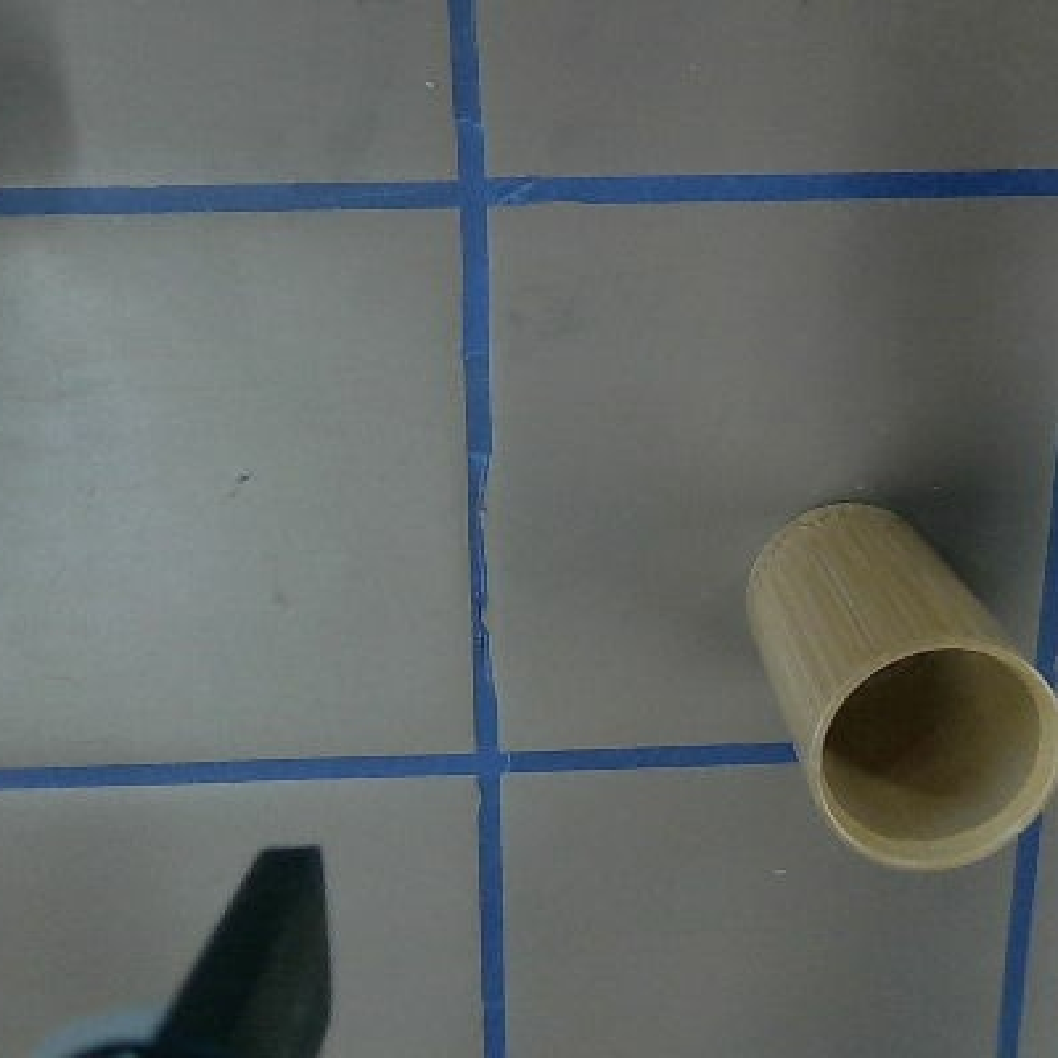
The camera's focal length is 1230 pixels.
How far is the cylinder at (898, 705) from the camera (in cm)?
46.1
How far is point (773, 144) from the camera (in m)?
0.461
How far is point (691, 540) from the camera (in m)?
0.501
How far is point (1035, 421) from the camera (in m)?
0.494
